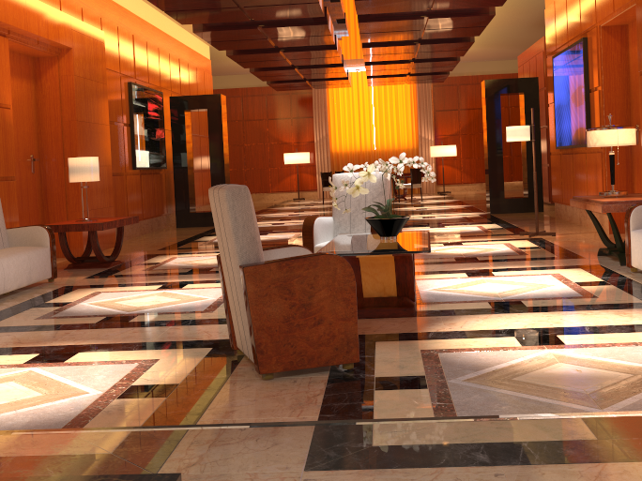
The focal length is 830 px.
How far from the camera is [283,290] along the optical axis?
13.3 feet

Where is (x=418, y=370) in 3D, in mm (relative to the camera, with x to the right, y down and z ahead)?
(482, 644, 4161)

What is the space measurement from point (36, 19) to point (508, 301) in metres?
6.67

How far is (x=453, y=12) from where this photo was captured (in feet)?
42.2

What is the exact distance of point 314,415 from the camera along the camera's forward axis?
138 inches

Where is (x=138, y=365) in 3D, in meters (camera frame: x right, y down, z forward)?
(-0.99, 0.68, 4.60)

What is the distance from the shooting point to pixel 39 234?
27.3 feet

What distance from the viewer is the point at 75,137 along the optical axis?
10.9 metres

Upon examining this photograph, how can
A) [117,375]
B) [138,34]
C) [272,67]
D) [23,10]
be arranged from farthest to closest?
[272,67], [138,34], [23,10], [117,375]

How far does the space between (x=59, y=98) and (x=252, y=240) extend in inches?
301

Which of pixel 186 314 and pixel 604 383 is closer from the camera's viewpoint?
pixel 604 383

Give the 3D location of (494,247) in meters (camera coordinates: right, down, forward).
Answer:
(2.02, 0.07, 9.69)

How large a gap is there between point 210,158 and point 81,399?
1199 cm

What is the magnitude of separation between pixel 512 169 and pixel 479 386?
2369 cm

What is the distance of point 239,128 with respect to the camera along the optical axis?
2719 centimetres

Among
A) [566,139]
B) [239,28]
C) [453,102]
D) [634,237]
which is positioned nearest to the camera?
[634,237]

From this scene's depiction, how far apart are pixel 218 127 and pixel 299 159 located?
10.5 metres

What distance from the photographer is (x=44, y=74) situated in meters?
10.8

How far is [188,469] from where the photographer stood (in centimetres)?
83

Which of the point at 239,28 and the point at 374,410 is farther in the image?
the point at 239,28

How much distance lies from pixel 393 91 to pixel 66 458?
2639 centimetres

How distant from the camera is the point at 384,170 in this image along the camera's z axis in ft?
19.8

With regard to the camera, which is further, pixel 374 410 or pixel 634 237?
pixel 634 237
